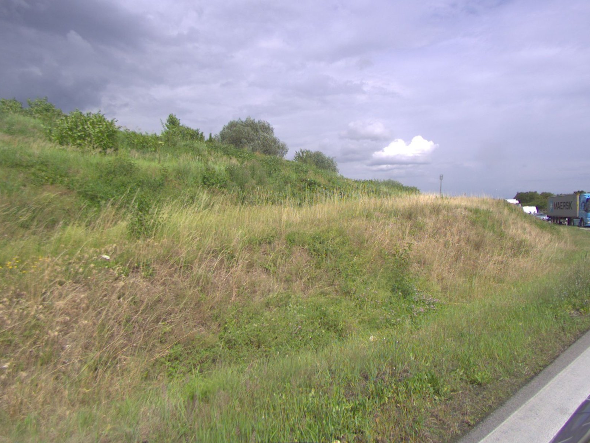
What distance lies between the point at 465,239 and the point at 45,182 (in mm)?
13318

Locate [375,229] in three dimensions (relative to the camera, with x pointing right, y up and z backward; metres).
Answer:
(2.26, -0.21, -10.21)

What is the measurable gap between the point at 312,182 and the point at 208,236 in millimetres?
13372

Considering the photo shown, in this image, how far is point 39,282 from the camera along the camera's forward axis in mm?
4447

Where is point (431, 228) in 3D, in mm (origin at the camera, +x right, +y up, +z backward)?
(4687, -223, -12388)

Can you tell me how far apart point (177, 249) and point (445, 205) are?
1199 cm

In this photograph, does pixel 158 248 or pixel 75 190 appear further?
pixel 75 190

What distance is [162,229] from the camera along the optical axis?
7.31 metres

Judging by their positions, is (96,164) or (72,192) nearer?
(72,192)

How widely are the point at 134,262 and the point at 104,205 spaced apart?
5.76 metres

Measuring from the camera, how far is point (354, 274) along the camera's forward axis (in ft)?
24.9

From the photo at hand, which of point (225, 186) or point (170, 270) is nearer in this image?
point (170, 270)

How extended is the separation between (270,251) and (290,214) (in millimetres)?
2813

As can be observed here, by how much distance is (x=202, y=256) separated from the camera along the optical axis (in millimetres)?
6148

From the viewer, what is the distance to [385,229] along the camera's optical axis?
10403 mm

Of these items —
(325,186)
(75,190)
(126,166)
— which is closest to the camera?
(75,190)

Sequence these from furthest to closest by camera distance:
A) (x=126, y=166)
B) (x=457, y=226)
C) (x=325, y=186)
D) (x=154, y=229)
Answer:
(x=325, y=186)
(x=457, y=226)
(x=126, y=166)
(x=154, y=229)

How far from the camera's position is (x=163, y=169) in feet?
45.6

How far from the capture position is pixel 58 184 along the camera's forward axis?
1061 cm

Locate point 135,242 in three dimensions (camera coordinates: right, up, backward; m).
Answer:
(-2.45, -0.31, -5.69)

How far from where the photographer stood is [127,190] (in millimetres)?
11385

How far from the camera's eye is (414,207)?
1350 centimetres

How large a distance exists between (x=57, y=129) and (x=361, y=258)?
14.0 m
